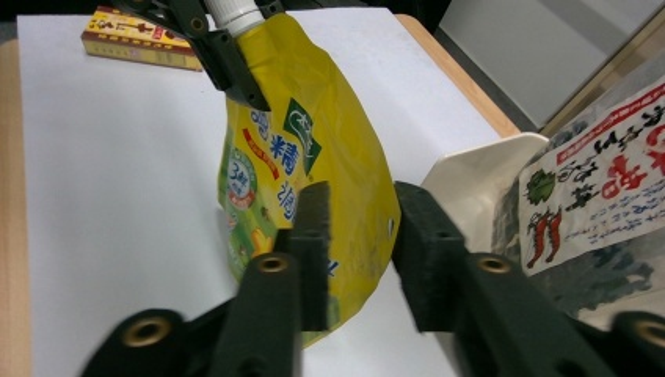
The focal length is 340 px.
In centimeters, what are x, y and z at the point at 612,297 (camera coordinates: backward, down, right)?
(-16.9, 5.5, 14.0)

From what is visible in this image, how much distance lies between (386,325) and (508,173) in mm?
189

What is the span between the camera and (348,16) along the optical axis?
0.534 meters

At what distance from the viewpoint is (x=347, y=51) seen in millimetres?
479

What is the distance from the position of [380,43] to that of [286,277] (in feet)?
1.663

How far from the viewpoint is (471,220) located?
1.142ft

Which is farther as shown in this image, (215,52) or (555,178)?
(555,178)

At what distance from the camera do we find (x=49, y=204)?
27.3cm

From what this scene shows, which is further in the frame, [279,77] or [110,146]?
[110,146]

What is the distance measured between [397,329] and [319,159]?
0.203 meters

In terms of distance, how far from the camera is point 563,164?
24.1 centimetres

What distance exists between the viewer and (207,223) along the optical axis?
0.960ft

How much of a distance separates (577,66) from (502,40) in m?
0.320

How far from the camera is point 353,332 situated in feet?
0.874

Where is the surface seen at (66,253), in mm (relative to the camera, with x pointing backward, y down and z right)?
(-255, 50, -200)

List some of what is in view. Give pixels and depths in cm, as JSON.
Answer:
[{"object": "pouch", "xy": [306, 142], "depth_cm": 13.6}, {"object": "small yellow box", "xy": [134, 40], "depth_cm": 36.7}]

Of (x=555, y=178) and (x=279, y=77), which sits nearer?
(x=279, y=77)

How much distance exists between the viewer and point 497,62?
146.9 cm
